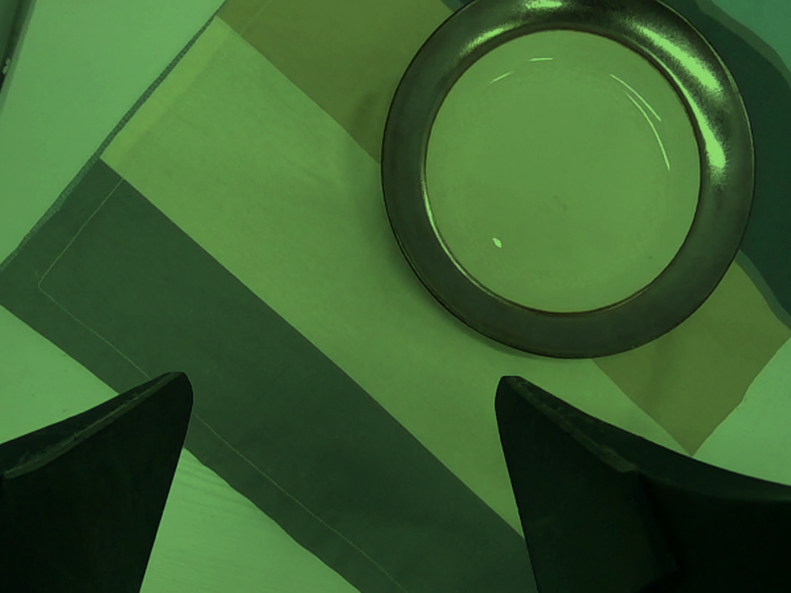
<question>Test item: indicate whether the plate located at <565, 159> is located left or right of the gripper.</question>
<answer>right</answer>
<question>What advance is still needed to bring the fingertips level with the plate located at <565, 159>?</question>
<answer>0.198 m</answer>
